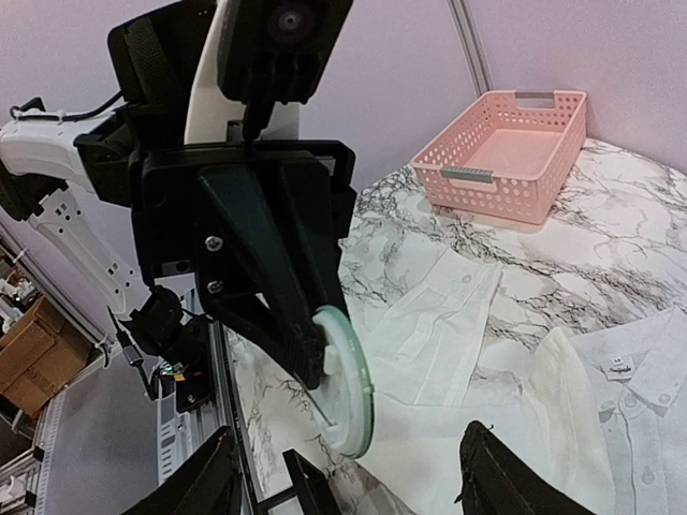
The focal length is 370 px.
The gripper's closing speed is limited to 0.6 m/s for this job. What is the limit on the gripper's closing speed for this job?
It is 0.6 m/s.
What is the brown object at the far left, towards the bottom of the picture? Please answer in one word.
Box
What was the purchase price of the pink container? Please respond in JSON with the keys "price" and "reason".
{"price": null, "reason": "The price cannot be determined from the photo."}
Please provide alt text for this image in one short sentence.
A robotic gripper is positioned over a marble-patterned table with a white garment and a pink basket.
Which way is the point at x=346, y=381 from the hand, and how far along each of the hand's axes in centimeters? Reply in plain English.
About 0.1cm to the left, 2.6cm up and 0.0cm back.
